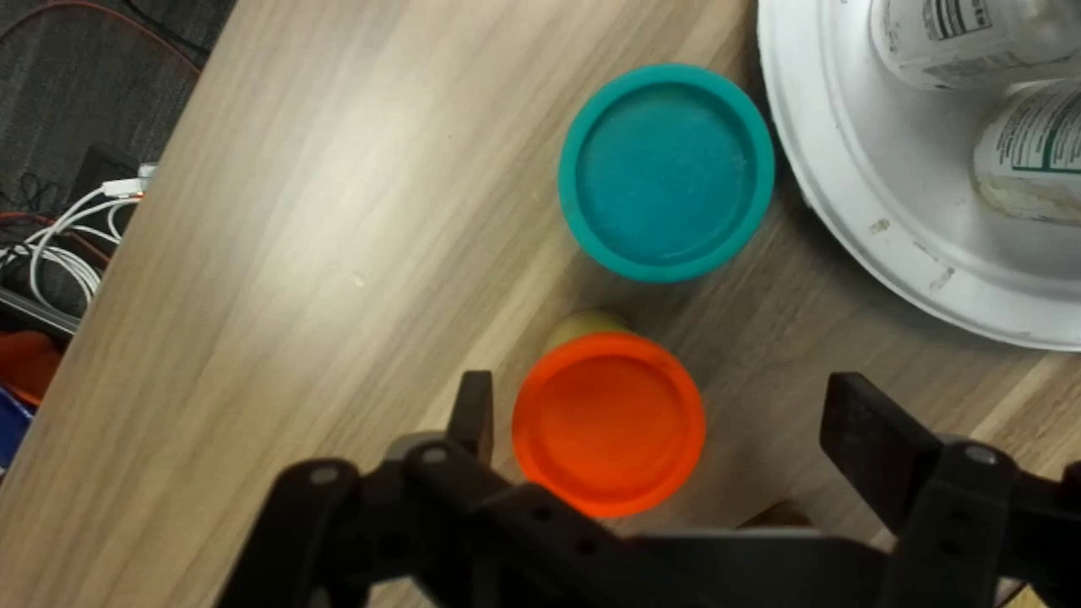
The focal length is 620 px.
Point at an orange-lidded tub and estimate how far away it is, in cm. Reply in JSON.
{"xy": [609, 425], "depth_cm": 16.4}
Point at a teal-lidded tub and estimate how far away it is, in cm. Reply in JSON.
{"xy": [666, 174], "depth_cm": 15.0}
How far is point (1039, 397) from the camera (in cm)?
21.7
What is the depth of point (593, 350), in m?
0.16
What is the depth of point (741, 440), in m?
0.22
